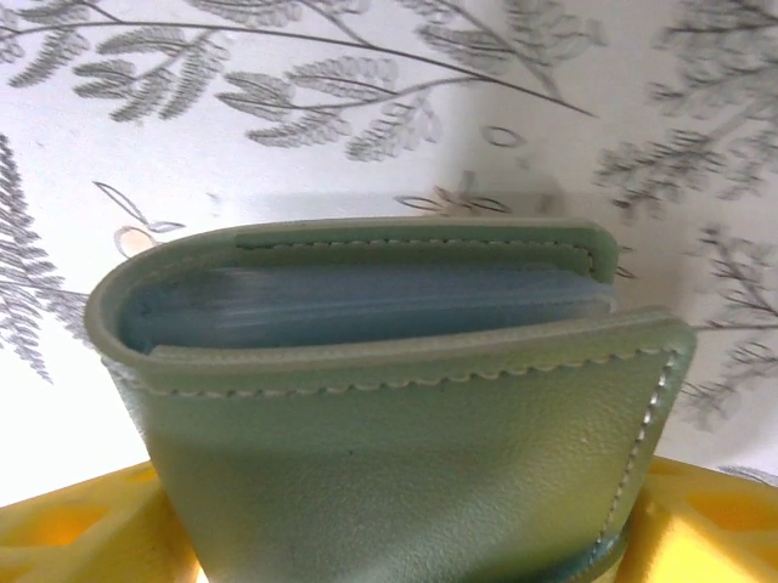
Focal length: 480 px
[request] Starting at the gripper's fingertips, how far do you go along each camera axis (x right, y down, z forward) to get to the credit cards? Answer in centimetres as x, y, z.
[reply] (-0.5, -3.4, -2.3)
